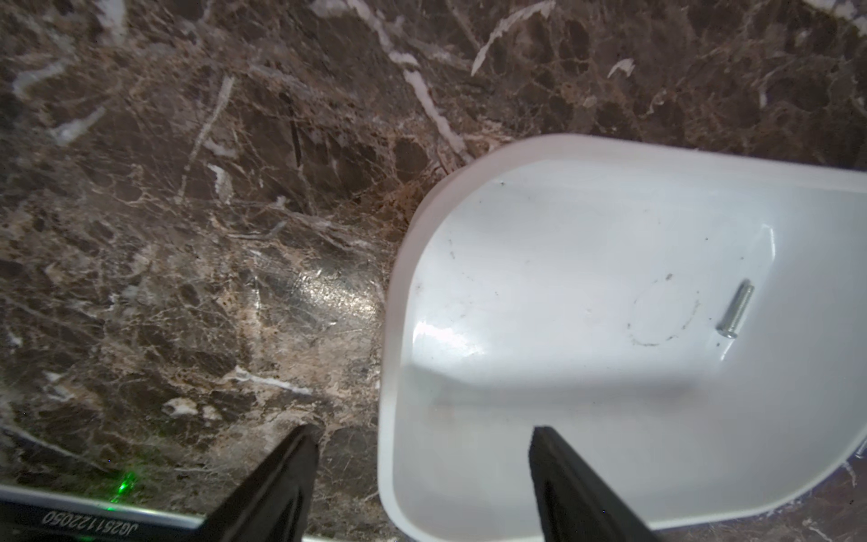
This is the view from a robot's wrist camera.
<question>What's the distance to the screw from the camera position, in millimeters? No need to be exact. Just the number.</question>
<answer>195</answer>
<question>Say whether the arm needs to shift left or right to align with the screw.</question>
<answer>right</answer>
